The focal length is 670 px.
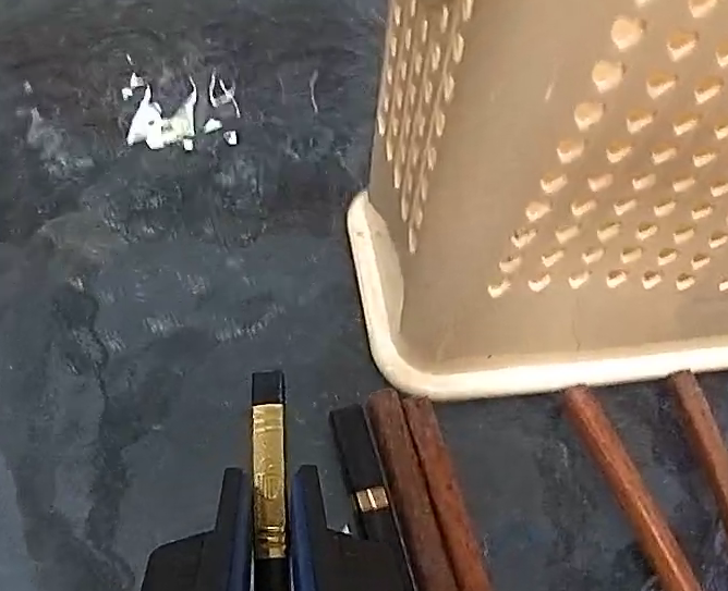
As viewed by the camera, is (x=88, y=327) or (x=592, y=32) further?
(x=88, y=327)

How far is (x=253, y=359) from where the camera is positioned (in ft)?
0.498

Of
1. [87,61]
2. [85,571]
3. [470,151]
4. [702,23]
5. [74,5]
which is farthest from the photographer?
[74,5]

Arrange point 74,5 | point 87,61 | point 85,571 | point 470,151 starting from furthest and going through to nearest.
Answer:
point 74,5 > point 87,61 > point 85,571 > point 470,151

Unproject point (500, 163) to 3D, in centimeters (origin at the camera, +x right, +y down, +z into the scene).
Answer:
(2.0, -1.9, 9.5)

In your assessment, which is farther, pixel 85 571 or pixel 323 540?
pixel 85 571

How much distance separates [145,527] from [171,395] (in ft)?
0.102

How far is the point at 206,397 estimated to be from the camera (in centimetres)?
14.5

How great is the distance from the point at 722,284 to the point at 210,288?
0.121 m

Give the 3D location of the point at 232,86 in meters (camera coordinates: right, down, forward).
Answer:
(-0.042, -0.069, 0.210)

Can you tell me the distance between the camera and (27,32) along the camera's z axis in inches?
8.69

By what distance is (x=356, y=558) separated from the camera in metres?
0.093

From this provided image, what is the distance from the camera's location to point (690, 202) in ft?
0.355

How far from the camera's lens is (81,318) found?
5.97 inches

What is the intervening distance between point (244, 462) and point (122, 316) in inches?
1.89

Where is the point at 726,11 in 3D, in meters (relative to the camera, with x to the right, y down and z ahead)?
(0.048, -0.036, 0.072)

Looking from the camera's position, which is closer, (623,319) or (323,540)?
(323,540)

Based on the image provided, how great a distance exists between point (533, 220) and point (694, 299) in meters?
0.058

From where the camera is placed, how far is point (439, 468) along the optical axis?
135 millimetres

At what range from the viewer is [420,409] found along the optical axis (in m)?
0.143

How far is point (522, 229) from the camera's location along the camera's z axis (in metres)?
0.108

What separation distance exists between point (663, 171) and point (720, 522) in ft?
0.311

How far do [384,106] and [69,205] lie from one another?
9.2 centimetres
